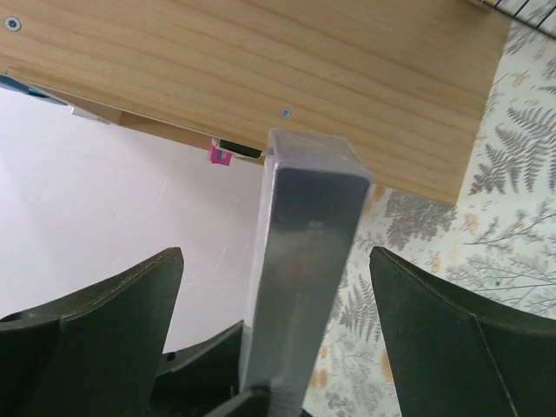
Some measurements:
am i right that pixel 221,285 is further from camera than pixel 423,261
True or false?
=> True.
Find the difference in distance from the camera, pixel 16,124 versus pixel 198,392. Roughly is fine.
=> 530 millimetres.
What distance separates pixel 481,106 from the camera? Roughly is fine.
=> 355 millimetres.
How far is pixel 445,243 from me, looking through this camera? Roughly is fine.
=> 366 millimetres.
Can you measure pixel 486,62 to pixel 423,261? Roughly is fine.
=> 222 millimetres.
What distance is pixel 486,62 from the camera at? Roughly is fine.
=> 349 millimetres.
